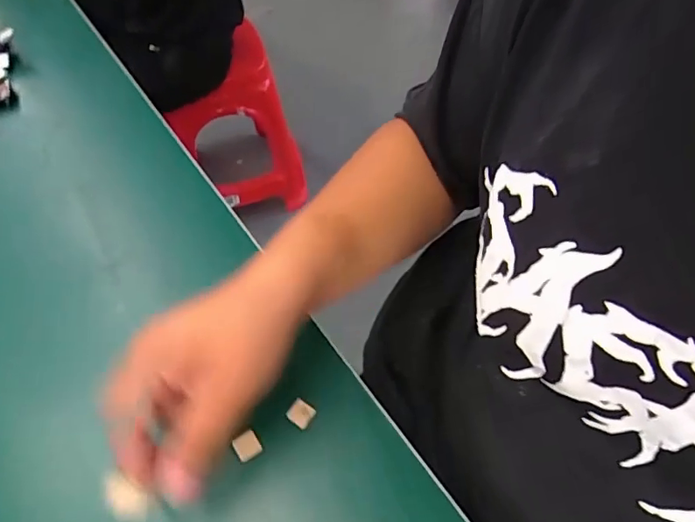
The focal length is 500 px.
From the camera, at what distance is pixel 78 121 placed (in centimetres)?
56.8

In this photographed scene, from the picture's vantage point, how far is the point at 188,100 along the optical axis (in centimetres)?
104.7

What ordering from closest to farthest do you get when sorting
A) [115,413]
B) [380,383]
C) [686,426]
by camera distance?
[686,426]
[115,413]
[380,383]

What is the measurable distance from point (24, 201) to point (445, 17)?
232.5 cm

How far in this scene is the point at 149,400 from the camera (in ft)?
0.904

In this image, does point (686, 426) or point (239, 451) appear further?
point (239, 451)

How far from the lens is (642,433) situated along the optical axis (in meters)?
0.255

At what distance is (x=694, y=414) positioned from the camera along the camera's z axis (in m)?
0.223

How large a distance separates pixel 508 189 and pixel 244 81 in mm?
953

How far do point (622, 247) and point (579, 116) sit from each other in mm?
65

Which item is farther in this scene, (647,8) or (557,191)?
(557,191)

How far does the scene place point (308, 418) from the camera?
357mm

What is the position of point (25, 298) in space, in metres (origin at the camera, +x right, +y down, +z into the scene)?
(-0.328, 0.038, 0.514)

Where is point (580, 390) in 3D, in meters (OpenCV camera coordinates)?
(0.124, 0.069, 0.267)

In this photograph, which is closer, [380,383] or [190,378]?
[190,378]

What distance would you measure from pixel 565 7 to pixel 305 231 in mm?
193

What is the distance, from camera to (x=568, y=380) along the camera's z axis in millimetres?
270

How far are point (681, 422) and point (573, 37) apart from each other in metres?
0.185

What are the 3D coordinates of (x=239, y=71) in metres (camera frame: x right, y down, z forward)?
(-0.233, -0.409, 1.086)

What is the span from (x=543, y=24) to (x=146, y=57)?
0.854 metres

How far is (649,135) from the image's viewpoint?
0.212 metres

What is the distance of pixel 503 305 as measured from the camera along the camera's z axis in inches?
11.40

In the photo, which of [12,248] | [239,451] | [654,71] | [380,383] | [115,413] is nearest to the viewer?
[654,71]
